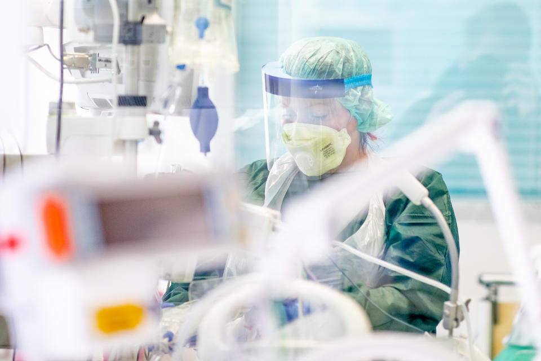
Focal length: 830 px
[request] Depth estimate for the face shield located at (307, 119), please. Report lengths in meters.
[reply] ~1.548 meters
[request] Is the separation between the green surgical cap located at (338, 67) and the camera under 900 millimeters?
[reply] no
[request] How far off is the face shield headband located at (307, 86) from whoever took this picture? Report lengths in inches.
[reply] ~60.0 inches
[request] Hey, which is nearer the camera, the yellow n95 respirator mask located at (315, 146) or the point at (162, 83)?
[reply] the point at (162, 83)
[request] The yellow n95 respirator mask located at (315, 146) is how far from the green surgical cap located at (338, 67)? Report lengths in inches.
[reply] ~6.1 inches
